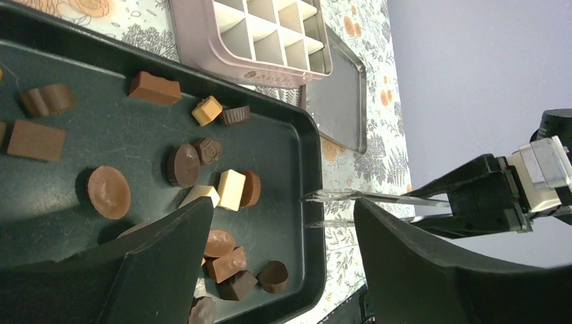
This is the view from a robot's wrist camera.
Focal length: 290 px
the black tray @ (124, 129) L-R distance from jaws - left: 12 cm
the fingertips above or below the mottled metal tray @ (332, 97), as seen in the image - below
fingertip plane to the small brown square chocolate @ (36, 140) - 4 cm
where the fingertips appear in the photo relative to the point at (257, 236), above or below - above
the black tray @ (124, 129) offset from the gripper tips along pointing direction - 8 cm
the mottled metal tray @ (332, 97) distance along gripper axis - 31 cm
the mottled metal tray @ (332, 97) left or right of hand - right
